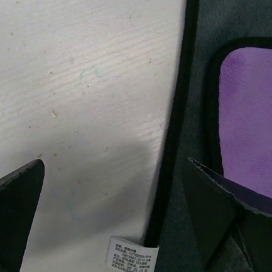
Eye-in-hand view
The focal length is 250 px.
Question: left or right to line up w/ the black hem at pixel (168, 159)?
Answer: right

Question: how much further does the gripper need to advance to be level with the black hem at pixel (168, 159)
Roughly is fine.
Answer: 0.02 m

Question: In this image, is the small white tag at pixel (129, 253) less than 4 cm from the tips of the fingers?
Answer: nope

